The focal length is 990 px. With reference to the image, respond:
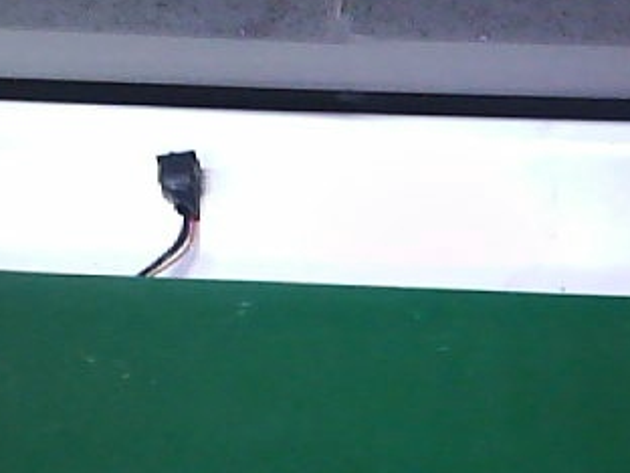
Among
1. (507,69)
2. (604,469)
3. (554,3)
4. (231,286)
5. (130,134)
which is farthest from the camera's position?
(130,134)

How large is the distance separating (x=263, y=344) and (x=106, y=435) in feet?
0.212

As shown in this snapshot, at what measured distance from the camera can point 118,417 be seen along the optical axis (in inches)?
14.42

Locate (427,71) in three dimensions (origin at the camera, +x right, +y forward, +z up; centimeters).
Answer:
(6.1, 54.6, 9.0)

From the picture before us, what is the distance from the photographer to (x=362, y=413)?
351mm

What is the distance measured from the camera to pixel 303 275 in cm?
48.8

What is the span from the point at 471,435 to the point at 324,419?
0.053 m

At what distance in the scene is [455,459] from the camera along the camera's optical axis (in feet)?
1.095

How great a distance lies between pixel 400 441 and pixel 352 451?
0.017 metres

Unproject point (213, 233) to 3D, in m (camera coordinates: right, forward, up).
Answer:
(-0.052, 0.516, 0.001)

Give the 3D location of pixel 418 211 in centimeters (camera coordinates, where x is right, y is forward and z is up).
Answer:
(5.3, 50.7, 1.3)

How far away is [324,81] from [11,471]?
0.952ft

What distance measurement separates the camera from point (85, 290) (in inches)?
16.02

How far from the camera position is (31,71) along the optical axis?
602 mm

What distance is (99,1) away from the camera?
53.1cm

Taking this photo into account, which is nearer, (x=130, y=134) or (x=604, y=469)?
(x=604, y=469)

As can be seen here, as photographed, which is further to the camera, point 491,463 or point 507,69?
point 507,69

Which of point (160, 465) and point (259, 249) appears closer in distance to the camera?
point (160, 465)

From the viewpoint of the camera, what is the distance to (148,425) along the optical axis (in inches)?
14.24

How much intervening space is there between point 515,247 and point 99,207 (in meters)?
0.219

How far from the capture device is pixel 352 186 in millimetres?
525

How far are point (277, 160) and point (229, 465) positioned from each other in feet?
0.770

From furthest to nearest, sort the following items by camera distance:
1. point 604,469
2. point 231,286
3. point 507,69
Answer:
point 507,69 → point 231,286 → point 604,469
